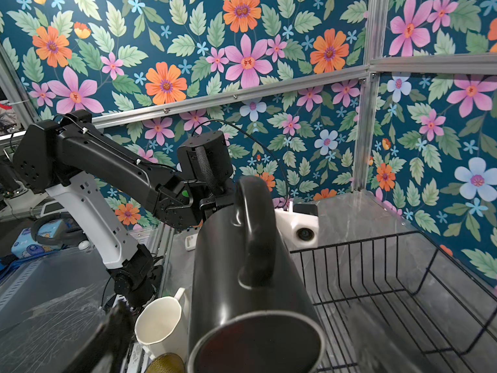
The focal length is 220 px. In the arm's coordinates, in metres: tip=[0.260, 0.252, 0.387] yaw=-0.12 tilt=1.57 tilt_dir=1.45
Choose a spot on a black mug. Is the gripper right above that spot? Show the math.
Black mug: at (257, 338)
Spot straight below the gripper: (242, 346)
Error right in the image ≈ 0.007 m
Error up in the image ≈ 0.005 m
Image right, in the arm's axes = (cos(yaw), sin(yaw)) = (cos(-0.12), sin(-0.12)) = (0.993, -0.120)
Image up, in the arm's axes = (-sin(yaw), cos(yaw)) = (0.120, 0.993)
Move = error right × image right + error up × image up = 0.007 × (0.993, -0.120) + 0.005 × (0.120, 0.993) = (0.008, 0.004) m
Target = tip + move = (0.260, 0.252) + (0.008, 0.004) = (0.268, 0.256) m
Length of the move = √(0.008² + 0.004²) = 0.009 m
Lined up (within 0.02 m)? 0.009 < 0.02, so yes
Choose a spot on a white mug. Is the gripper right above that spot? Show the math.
White mug: at (161, 326)
Spot straight below the gripper: (242, 346)
Error right in the image ≈ -0.184 m
Error up in the image ≈ 0.207 m
Image right, in the arm's axes = (cos(yaw), sin(yaw)) = (cos(-0.12), sin(-0.12)) = (0.993, -0.120)
Image up, in the arm's axes = (-sin(yaw), cos(yaw)) = (0.120, 0.993)
Move = error right × image right + error up × image up = -0.184 × (0.993, -0.120) + 0.207 × (0.120, 0.993) = (-0.158, 0.228) m
Target = tip + move = (0.260, 0.252) + (-0.158, 0.228) = (0.102, 0.480) m
Length of the move = √((-0.158)² + 0.228²) = 0.277 m
Lined up (within 0.02 m)? 0.277 ≥ 0.02, so no
